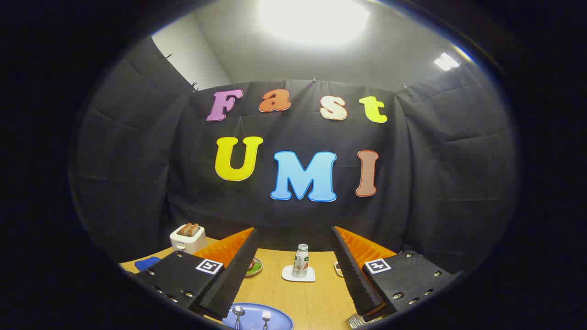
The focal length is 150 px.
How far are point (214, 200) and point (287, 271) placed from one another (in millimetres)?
619

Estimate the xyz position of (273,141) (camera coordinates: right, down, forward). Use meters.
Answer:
(-0.142, -0.196, 0.859)

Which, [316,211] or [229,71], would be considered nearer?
[316,211]

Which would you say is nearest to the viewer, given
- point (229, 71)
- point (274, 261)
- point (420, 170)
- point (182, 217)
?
point (274, 261)

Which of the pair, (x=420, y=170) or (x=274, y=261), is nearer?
(x=274, y=261)

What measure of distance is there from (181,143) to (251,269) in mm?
1094

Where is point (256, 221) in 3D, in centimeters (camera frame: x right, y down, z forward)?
(-22.9, 32.2, 77.1)

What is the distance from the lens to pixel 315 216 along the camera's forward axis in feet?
2.511

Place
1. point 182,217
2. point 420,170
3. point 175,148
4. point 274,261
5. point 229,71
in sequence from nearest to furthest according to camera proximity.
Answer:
1. point 274,261
2. point 420,170
3. point 182,217
4. point 175,148
5. point 229,71

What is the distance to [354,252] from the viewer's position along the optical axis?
94 millimetres

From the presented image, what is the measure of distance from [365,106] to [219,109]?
3.480 feet

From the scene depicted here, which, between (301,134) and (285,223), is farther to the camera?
(301,134)

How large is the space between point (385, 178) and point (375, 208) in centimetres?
21.3

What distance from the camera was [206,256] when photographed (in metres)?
0.077

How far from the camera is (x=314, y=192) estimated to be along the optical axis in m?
0.779

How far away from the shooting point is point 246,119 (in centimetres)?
90.9

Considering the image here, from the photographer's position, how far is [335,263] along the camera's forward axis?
1.946 feet

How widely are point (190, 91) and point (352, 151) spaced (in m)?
1.636

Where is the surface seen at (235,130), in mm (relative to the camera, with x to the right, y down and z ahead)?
(-401, -302, 895)

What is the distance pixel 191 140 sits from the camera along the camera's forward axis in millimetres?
900

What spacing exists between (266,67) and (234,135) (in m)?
1.949

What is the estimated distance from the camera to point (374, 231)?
2.437 feet

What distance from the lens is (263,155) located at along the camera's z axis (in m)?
0.845
